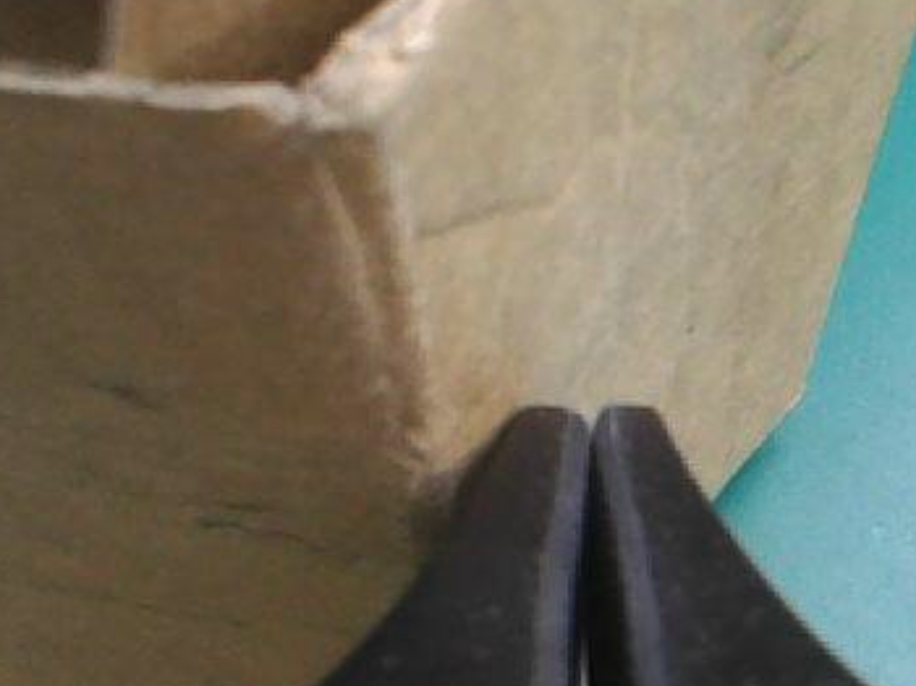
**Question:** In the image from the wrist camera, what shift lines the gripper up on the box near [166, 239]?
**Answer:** left: 29 millimeters, then up: 37 millimeters

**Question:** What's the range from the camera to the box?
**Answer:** about 89 millimeters

